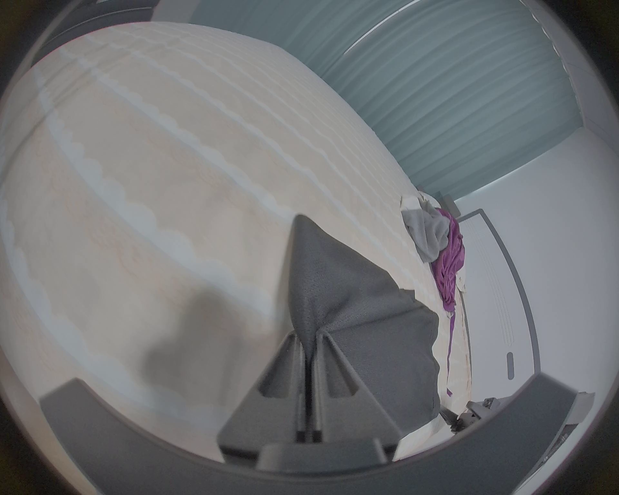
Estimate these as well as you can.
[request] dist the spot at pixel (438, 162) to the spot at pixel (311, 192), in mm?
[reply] Just about 1743mm.
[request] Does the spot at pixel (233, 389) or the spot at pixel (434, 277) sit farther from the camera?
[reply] The spot at pixel (434, 277) sits farther back.
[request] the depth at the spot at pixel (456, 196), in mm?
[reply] Approximately 1385mm.
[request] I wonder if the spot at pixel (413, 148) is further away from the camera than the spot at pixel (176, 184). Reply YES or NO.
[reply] YES
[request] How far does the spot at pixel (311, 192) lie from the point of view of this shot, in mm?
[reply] Looks like 185mm.
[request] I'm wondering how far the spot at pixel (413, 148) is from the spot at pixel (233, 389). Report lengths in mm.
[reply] Around 1786mm, point to point.
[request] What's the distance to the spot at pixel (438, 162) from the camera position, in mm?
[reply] Roughly 1213mm from the viewpoint.
